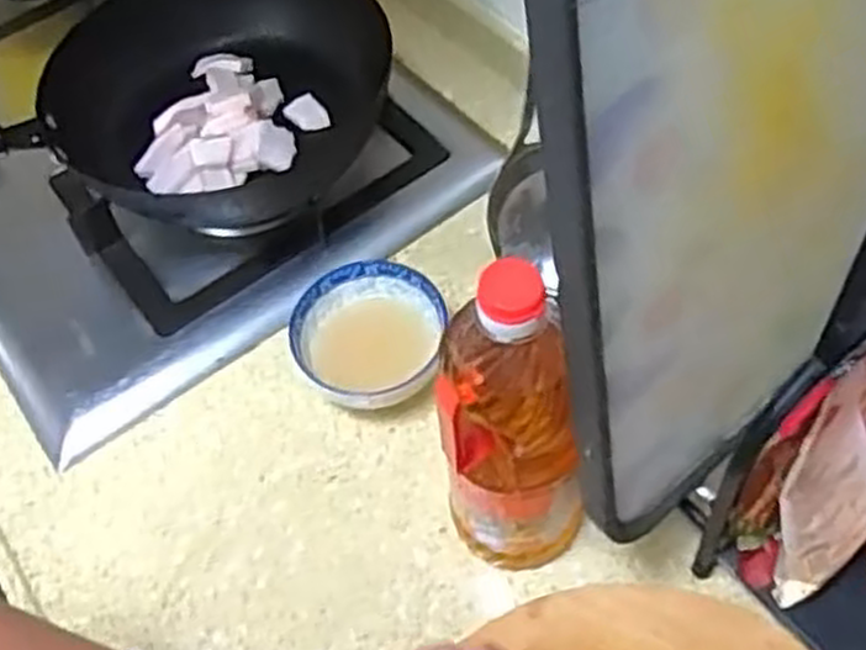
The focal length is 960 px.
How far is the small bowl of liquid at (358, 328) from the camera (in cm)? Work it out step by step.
Edges: (287, 327), (447, 327)
True size ≈ 11.6 cm
Apparent size = 447 - 287 = 160 px
Distance from the camera = focal length × true size / apparent size = 960 × 11.6 / 160 = 69.6 cm
